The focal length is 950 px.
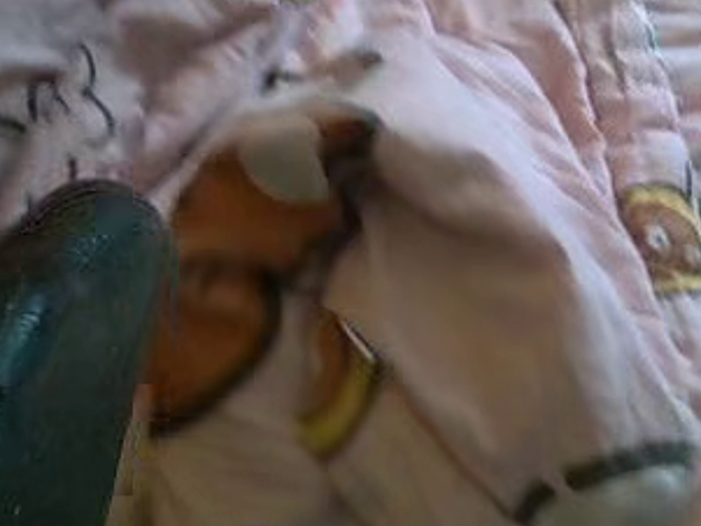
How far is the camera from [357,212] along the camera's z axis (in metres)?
0.38

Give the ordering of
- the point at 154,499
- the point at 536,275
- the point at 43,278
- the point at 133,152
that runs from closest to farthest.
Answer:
the point at 43,278 → the point at 536,275 → the point at 154,499 → the point at 133,152

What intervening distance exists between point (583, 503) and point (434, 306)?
93mm

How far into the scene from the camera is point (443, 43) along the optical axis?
1.642ft

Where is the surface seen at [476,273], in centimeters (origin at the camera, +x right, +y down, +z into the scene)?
(4.9, 0.4, 36.3)

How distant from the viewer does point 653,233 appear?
442 mm

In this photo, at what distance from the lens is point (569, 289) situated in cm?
35.1

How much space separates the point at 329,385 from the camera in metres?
0.38

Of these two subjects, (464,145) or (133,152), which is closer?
(464,145)

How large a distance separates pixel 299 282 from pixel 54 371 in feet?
1.03

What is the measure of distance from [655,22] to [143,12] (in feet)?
1.03

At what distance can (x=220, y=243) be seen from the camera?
0.38 metres

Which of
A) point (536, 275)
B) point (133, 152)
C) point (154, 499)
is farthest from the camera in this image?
point (133, 152)

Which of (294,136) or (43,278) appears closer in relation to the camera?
(43,278)

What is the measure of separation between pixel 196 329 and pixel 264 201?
0.06 metres

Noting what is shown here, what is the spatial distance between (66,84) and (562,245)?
284 mm

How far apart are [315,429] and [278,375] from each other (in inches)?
1.03

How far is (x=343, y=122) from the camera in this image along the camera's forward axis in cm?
36.2

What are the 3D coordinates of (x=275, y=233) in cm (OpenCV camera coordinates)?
(-3.0, -1.2, 38.4)

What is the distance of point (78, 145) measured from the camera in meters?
0.49

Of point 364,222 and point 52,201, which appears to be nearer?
point 52,201

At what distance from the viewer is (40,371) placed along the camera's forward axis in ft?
0.23

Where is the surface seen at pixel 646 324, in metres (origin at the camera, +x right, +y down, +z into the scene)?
(0.125, 0.026, 0.395)
